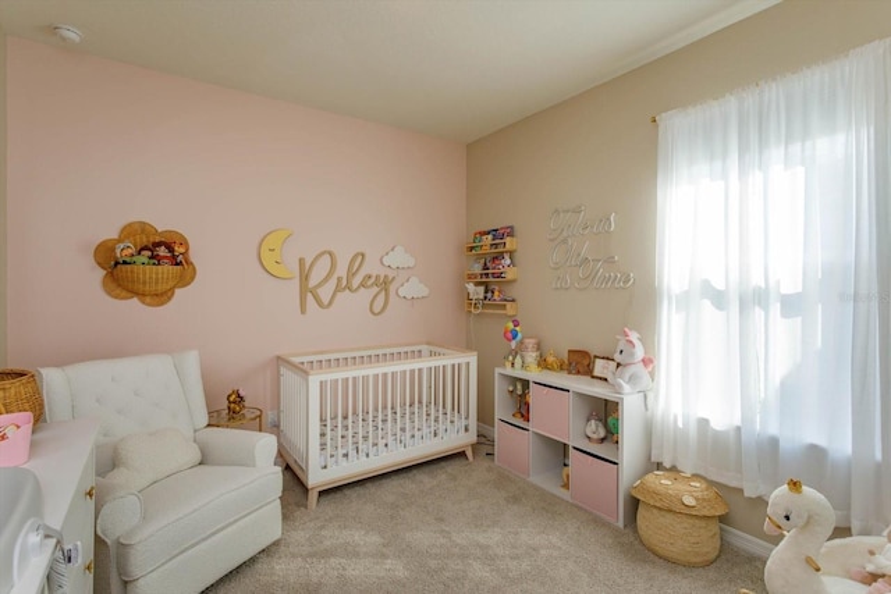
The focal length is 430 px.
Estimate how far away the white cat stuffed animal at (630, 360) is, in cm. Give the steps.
Edge pixels: (628, 328), (628, 393)
Actual size ≈ 36.1 cm
Size in the image = 393 - 328 = 65 px
Depth = focal length × actual size / size in the image = 430 × 36.1 / 65 = 238.8 cm
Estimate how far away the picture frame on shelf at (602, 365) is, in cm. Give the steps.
Edge pixels: (591, 366), (617, 366)
Actual size ≈ 15.6 cm
Size in the image = 617 - 591 = 26 px
Depth = focal length × actual size / size in the image = 430 × 15.6 / 26 = 258.0 cm
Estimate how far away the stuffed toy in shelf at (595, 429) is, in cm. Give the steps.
Edge pixels: (593, 411), (593, 443)
Actual size ≈ 18.8 cm
Size in the image = 443 - 411 = 32 px
Depth = focal length × actual size / size in the image = 430 × 18.8 / 32 = 252.6 cm
